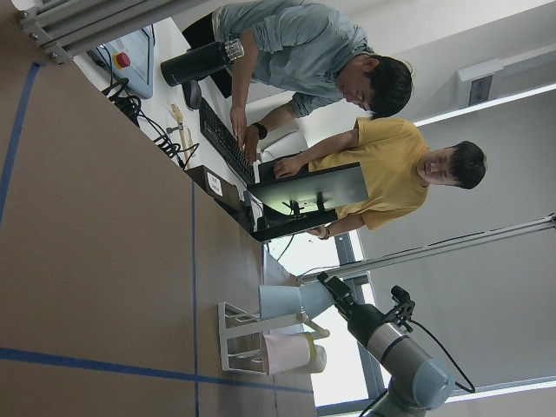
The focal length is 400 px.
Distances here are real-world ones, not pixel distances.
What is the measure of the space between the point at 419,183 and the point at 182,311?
133.1cm

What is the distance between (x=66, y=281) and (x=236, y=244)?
0.577 m

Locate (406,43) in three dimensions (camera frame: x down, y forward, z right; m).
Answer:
(-0.935, 2.260, 0.715)

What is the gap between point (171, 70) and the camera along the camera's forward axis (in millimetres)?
1102

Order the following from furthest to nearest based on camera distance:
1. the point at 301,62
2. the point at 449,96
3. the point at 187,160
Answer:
the point at 449,96, the point at 301,62, the point at 187,160

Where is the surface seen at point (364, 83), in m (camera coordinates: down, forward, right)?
(-0.439, 1.397, 0.297)

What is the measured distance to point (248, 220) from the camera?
4.438 ft

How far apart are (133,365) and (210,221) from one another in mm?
414

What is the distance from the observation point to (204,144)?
127.0 cm

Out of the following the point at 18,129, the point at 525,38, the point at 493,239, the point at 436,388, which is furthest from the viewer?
the point at 525,38

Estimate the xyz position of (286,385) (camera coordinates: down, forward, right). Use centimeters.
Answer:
(47.6, 110.3, 2.2)

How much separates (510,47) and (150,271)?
2.518 m

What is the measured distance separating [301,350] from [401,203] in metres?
1.179

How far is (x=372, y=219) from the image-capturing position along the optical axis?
6.141 feet

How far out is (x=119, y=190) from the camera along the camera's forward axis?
605mm

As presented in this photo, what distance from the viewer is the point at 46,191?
0.468 meters

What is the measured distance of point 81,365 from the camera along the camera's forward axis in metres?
0.451

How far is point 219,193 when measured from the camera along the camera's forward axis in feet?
3.597

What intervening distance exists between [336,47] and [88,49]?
1057 millimetres

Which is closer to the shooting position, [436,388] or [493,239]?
[436,388]

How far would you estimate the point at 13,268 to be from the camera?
15.83 inches

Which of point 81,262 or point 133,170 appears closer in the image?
point 81,262

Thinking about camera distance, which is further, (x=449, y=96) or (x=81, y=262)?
(x=449, y=96)
